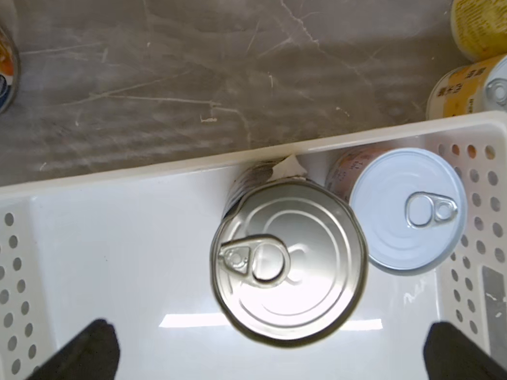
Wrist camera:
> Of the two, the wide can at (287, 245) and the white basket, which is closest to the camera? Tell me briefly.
Going with the wide can.
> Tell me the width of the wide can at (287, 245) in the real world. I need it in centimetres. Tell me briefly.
The wide can at (287, 245): about 7 cm.
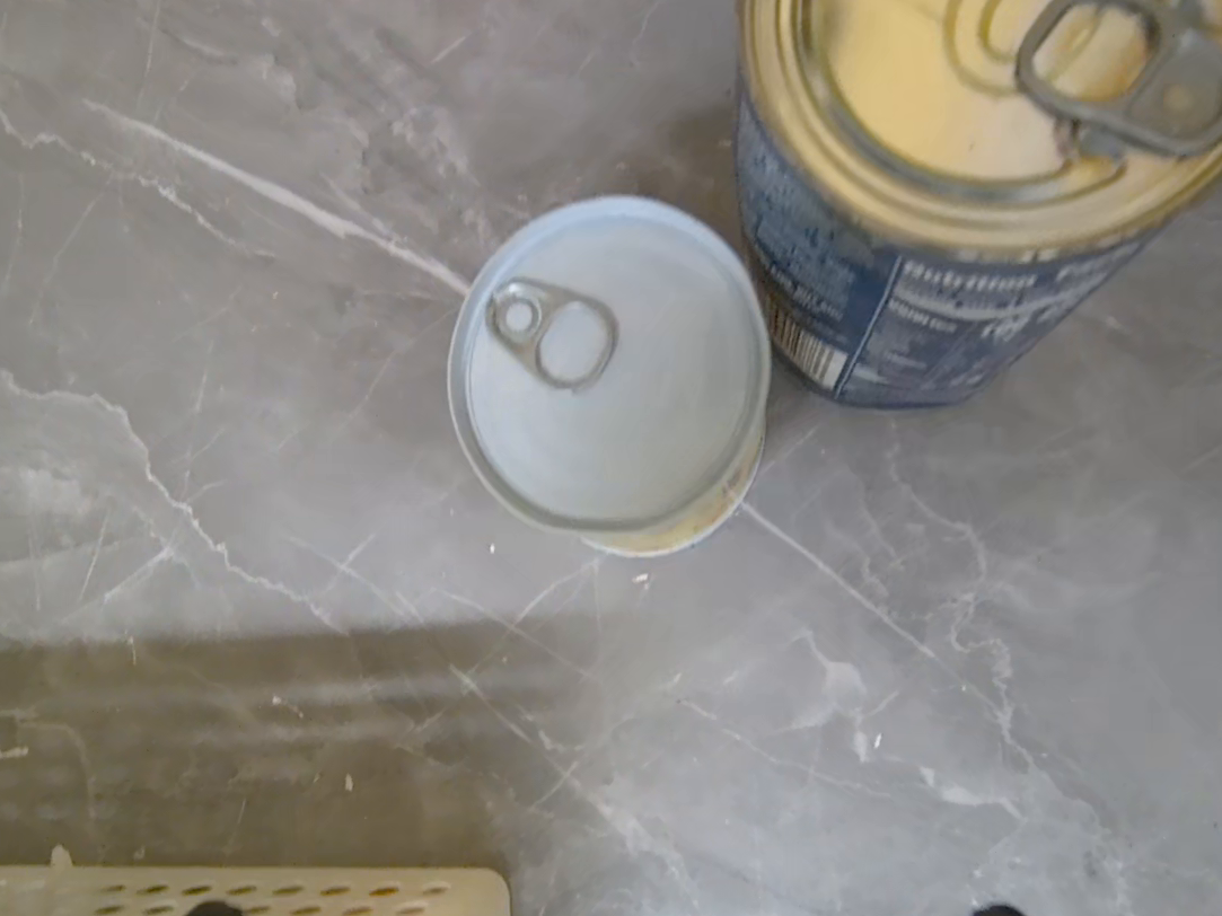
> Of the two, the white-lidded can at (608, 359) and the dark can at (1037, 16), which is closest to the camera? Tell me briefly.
Going with the dark can.
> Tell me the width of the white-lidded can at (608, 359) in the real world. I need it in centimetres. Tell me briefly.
The white-lidded can at (608, 359): about 8 cm.
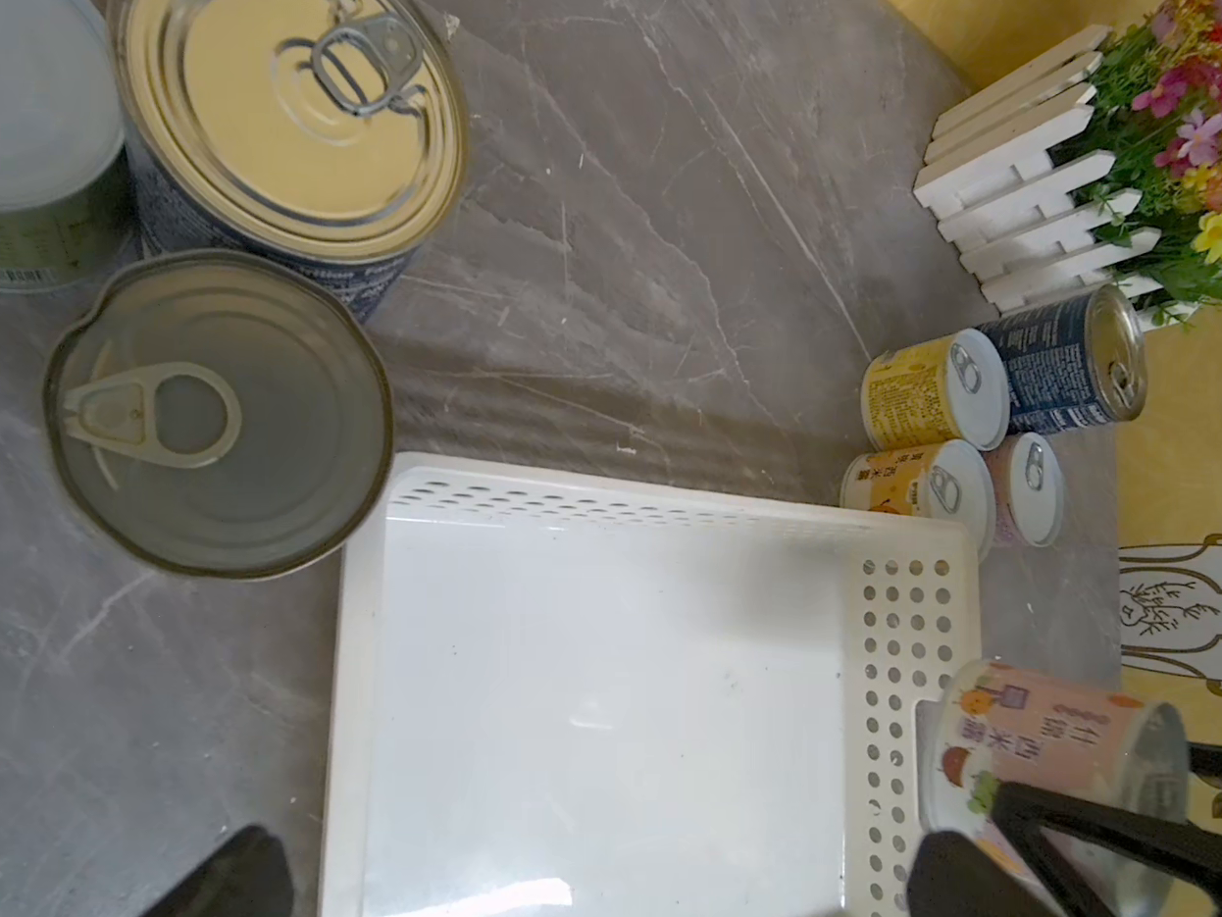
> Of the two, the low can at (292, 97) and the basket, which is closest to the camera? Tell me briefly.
Going with the low can.
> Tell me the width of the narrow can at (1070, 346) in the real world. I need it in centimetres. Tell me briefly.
The narrow can at (1070, 346): about 10 cm.
